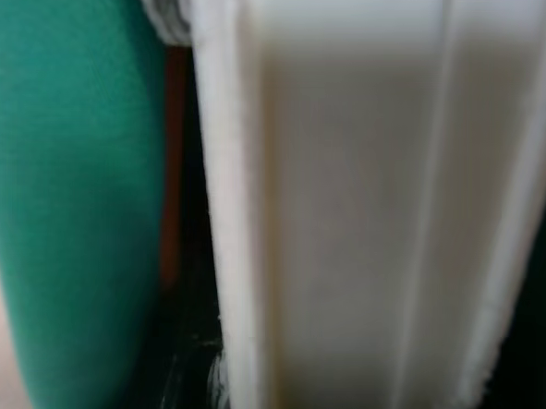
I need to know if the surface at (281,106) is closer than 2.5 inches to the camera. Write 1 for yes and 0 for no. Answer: 1
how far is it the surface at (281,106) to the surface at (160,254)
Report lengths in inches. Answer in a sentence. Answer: The Euclidean distance from the surface at (281,106) to the surface at (160,254) measures 1.2 inches.
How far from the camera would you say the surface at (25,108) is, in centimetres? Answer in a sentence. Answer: The distance between the lens and the surface at (25,108) is 4.8 centimetres.
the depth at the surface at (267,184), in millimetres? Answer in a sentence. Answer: The surface at (267,184) appears at a camera distance of 52 millimetres.
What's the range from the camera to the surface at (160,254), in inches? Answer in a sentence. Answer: The depth of the surface at (160,254) is 2.3 inches.
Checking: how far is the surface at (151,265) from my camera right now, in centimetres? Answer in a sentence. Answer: Measured from the camera, the surface at (151,265) is 5.7 centimetres away.
